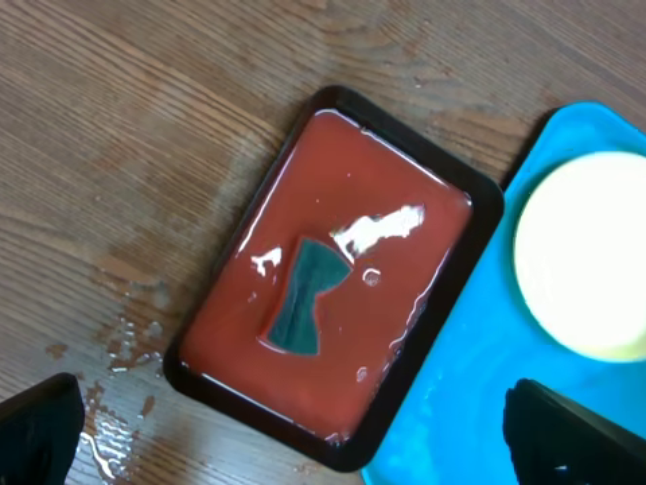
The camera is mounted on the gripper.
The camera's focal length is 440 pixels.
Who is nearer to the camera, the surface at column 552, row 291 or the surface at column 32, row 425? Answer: Should be the surface at column 32, row 425.
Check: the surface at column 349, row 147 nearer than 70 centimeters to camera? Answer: Yep.
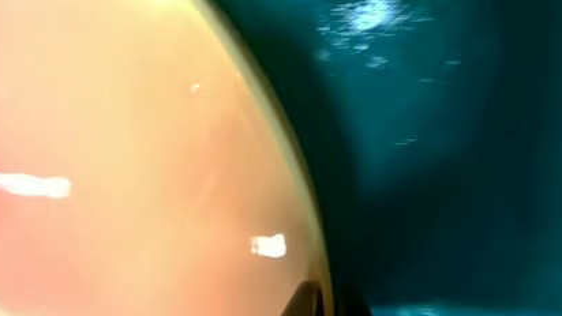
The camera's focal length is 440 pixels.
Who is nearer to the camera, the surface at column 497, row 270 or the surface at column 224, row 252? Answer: Should be the surface at column 497, row 270.
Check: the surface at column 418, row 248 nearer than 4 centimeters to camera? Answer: Nope.
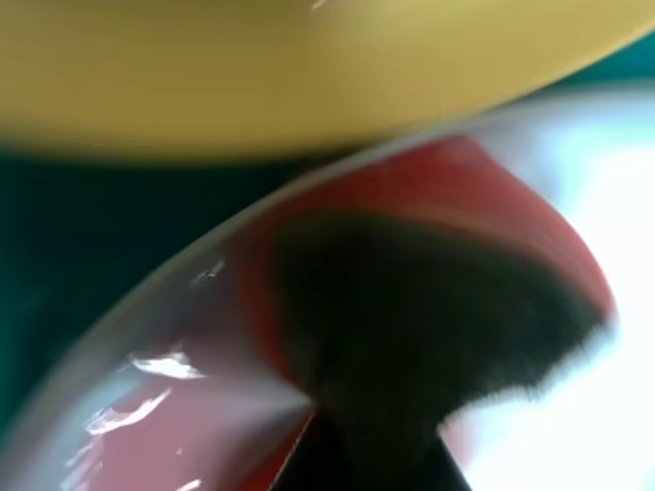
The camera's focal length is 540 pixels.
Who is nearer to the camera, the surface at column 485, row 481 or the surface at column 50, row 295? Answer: Should be the surface at column 50, row 295.
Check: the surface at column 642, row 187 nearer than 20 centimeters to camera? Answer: Yep.
